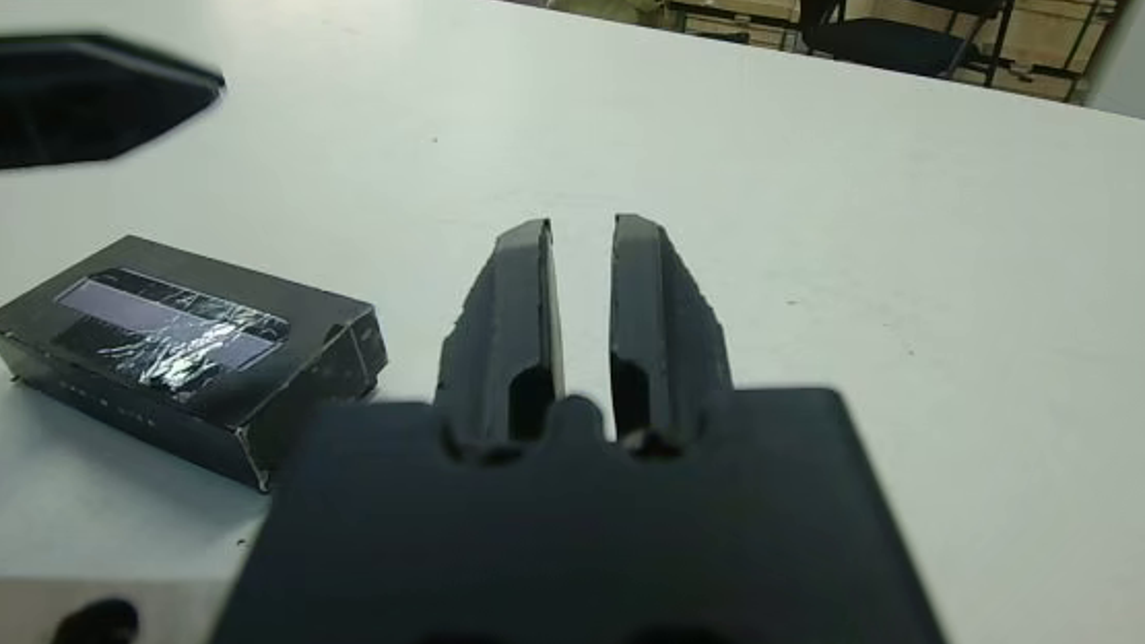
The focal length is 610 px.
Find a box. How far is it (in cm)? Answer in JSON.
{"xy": [221, 399], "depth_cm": 16.7}
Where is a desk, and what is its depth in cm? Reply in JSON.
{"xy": [591, 122], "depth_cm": 42.9}
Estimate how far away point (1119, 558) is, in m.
0.172
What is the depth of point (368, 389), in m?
0.205
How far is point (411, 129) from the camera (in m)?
0.398
